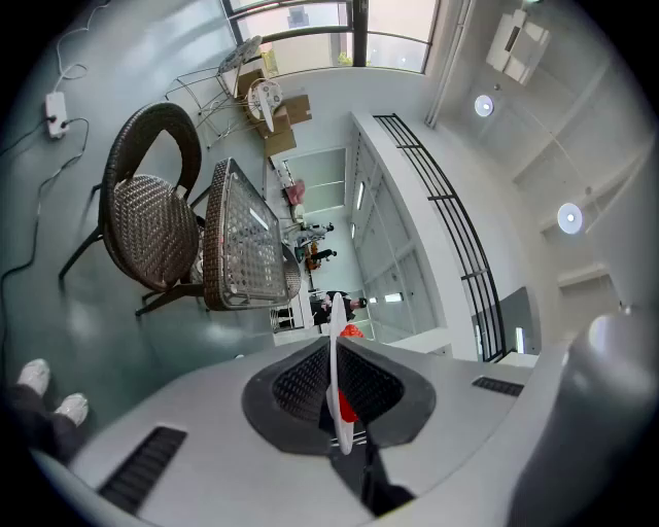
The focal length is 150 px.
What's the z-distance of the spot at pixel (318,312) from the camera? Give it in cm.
Estimated at 235.2 cm.

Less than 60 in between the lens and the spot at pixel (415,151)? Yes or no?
no

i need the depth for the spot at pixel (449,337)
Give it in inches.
It's roughly 63.5 in from the lens.

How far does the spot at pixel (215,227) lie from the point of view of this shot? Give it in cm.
Close to 40.0 cm.

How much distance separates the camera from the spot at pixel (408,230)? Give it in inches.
104.4 in, roughly.

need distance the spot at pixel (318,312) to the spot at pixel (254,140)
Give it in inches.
About 132.1 in.

